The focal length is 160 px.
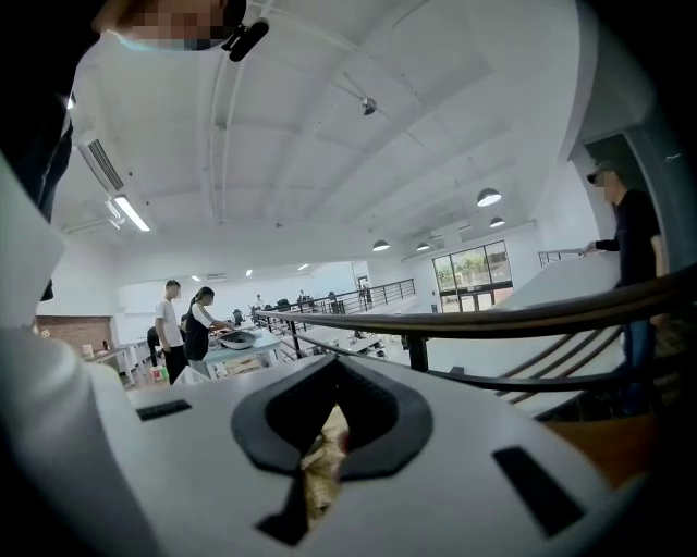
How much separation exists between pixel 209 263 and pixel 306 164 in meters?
3.137

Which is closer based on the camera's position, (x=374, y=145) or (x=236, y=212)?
(x=374, y=145)

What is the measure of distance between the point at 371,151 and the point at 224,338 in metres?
3.723

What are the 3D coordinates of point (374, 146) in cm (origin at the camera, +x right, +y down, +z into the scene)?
(61.9, -243.4, 254.5)

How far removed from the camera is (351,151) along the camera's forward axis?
2.632m

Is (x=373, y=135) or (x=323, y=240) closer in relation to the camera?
(x=373, y=135)

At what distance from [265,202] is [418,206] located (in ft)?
14.679

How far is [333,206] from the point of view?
4445 millimetres

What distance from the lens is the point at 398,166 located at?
3172 millimetres

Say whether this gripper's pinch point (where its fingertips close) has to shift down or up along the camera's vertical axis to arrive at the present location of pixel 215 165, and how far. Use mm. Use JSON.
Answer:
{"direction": "up", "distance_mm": 1811}

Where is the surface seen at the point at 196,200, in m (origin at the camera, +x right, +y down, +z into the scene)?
(-2.810, -1.507, 2.433)

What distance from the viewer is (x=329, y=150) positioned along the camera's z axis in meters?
2.515

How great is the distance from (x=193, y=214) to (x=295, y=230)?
2664 mm

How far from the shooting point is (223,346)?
4.820ft

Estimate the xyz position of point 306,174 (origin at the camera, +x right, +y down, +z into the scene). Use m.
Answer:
(-0.696, -2.114, 3.022)

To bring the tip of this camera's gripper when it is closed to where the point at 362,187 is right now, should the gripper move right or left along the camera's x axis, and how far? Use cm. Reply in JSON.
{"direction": "right", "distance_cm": 54.5}

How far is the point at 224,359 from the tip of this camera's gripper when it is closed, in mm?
1685

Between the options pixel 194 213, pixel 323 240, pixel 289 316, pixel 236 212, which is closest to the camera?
pixel 289 316

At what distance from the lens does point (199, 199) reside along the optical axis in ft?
8.024

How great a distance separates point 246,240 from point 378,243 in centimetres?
359.5

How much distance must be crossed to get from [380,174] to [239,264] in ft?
13.302

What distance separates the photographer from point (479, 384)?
36.6 centimetres

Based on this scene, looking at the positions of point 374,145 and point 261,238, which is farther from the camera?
point 261,238

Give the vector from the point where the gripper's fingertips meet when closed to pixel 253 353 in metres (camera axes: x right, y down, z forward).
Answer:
(-0.819, 0.662, 1.271)

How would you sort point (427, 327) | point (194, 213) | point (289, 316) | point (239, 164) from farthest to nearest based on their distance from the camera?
point (194, 213), point (239, 164), point (289, 316), point (427, 327)

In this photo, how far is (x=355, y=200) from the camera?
437.4cm

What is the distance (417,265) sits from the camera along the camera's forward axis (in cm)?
660.6
